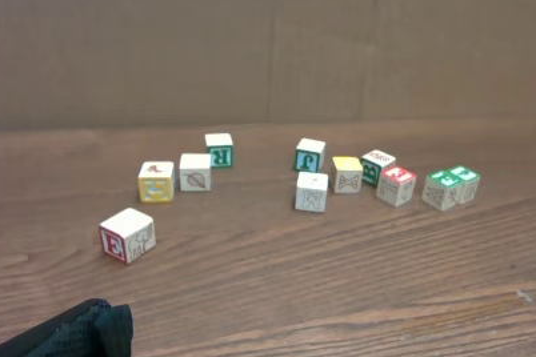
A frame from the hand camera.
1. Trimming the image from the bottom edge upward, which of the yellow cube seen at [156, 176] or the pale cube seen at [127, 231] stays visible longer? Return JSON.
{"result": "the yellow cube"}
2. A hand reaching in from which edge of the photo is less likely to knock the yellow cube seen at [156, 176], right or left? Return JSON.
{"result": "right"}
